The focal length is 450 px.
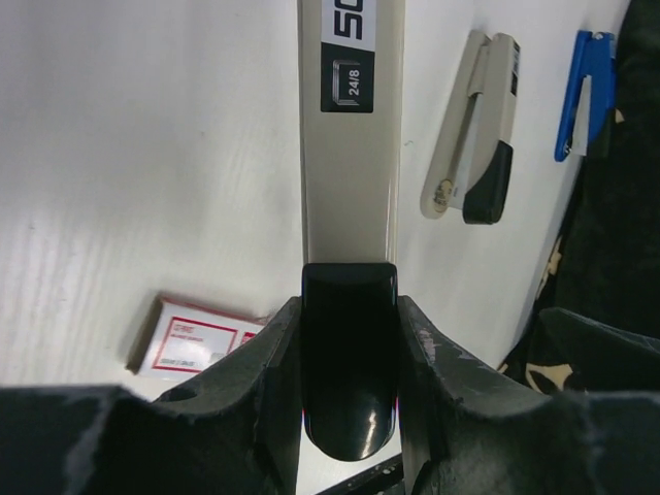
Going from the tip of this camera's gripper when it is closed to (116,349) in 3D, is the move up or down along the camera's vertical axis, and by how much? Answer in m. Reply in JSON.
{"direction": "down", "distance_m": 0.030}

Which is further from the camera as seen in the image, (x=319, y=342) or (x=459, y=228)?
(x=459, y=228)

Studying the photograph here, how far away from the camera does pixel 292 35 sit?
0.768ft

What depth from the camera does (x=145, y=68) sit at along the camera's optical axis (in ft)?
0.62

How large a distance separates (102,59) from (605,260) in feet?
2.00

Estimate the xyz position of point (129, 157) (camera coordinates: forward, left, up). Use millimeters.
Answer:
(196, 86, 39)

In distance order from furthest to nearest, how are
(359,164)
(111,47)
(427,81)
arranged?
(427,81) → (111,47) → (359,164)

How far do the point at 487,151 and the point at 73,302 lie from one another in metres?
0.28

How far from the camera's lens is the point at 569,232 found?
0.63m

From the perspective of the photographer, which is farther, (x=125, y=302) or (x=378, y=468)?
(x=378, y=468)

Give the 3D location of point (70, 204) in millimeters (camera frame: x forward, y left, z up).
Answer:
(186, 105, 17)

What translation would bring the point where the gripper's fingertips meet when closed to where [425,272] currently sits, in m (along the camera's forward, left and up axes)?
(0.254, -0.080, -0.004)

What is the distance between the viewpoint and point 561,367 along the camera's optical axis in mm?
596

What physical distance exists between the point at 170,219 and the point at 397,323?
136 millimetres

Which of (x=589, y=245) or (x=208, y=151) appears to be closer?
(x=208, y=151)

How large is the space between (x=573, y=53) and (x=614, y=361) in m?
0.40

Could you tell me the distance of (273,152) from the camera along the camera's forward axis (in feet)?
0.82

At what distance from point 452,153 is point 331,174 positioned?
26.2cm

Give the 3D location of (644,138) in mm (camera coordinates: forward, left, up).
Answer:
(535, -397, 138)

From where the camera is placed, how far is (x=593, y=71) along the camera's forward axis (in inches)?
19.31

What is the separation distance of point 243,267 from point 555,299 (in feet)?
1.77

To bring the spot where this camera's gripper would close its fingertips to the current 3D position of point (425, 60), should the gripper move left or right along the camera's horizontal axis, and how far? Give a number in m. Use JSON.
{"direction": "right", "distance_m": 0.062}

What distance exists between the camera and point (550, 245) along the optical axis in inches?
25.12

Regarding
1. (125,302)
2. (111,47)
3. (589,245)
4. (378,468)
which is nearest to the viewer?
(111,47)

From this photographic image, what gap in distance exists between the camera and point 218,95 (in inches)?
8.49

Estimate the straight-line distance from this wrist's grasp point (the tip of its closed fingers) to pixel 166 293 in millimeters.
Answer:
119

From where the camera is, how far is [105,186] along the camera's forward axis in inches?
7.61
